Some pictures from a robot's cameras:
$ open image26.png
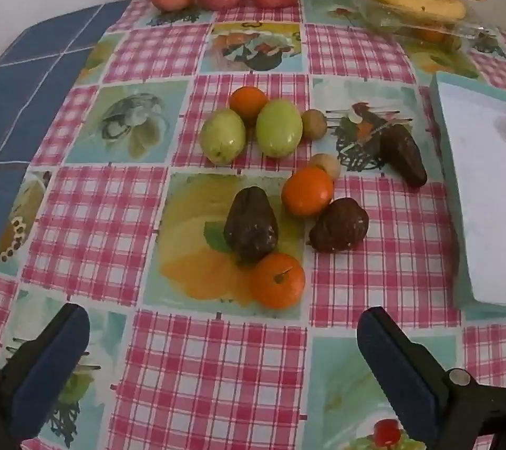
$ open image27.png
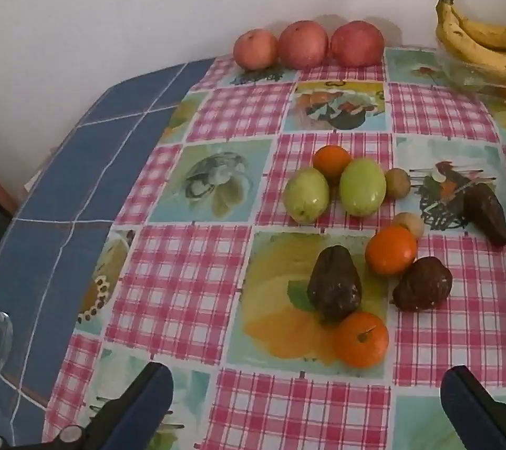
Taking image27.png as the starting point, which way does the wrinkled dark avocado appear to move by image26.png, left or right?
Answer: left
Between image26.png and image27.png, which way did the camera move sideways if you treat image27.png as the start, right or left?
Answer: right
